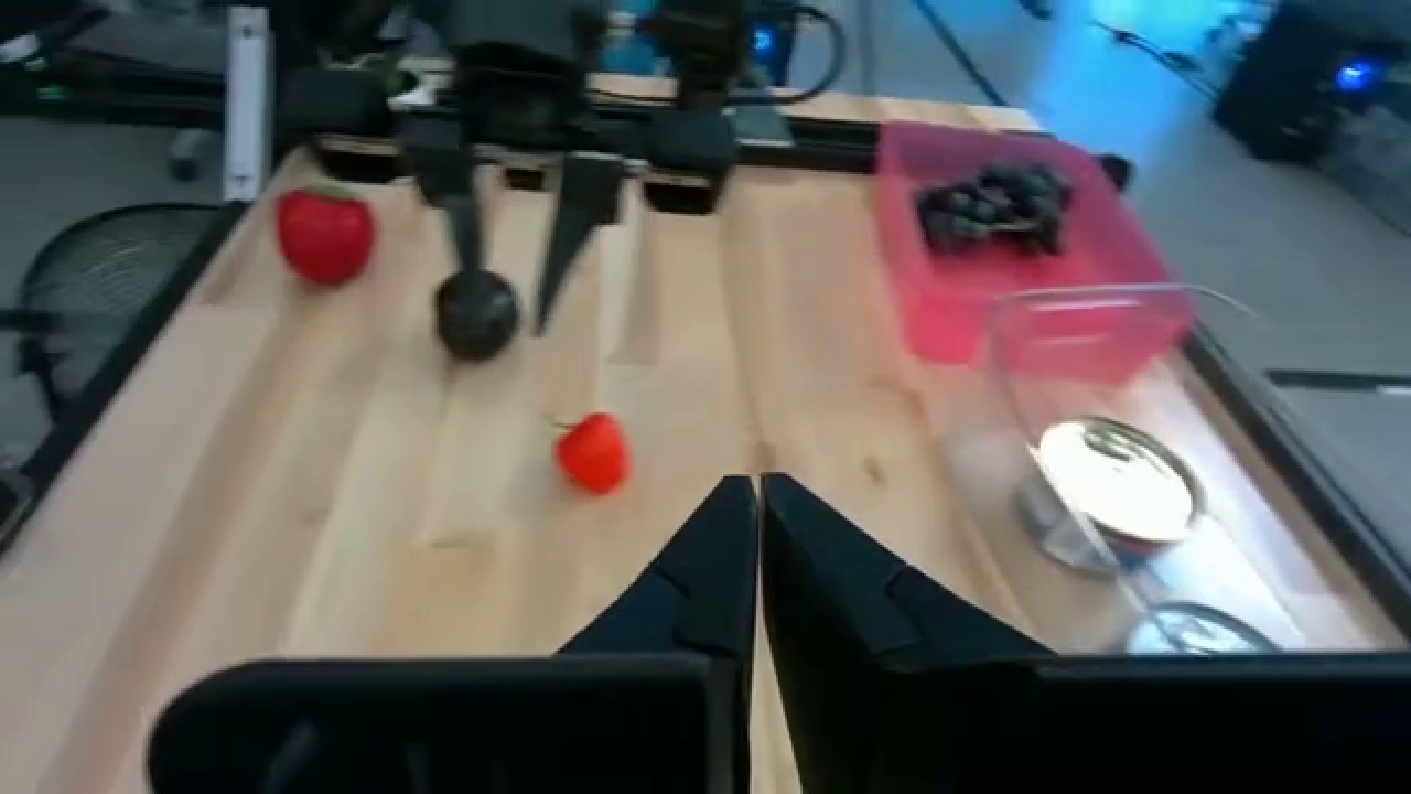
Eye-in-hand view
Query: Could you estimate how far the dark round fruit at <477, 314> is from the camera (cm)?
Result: Approximately 43.9 centimetres.
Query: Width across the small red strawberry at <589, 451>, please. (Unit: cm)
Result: Looks like 3.9 centimetres.
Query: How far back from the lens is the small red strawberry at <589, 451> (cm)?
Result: It's 38.7 centimetres away.
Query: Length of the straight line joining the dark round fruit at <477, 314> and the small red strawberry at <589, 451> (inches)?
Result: 4.8 inches or so.
